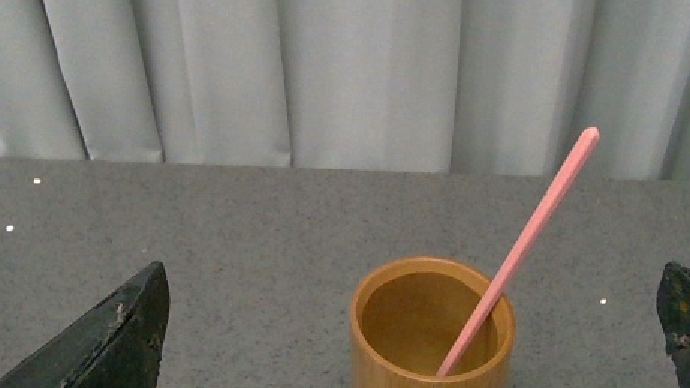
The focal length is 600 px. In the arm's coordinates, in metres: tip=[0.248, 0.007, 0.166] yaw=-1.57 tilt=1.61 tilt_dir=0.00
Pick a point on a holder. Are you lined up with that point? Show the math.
Holder: at (430, 384)
Spot straight below the gripper: below the image
Offset right in the image ≈ 0.022 m
Offset up in the image ≈ 0.109 m
Image right, in the arm's axes = (cos(yaw), sin(yaw)) = (cos(-1.57), sin(-1.57)) = (0.001, -1.000)
Image up, in the arm's axes = (-sin(yaw), cos(yaw)) = (1.000, 0.001)
Move = offset right · image right + offset up · image up = 0.022 · (0.001, -1.000) + 0.109 · (1.000, 0.001) = (0.109, -0.022) m
Goal = tip + move = (0.248, 0.007) + (0.109, -0.022) = (0.357, -0.015) m
Distance to move = √(0.109² + (-0.022)²) = 0.111 m
Lined up (within 0.02 m)? 0.111 ≥ 0.02, so no
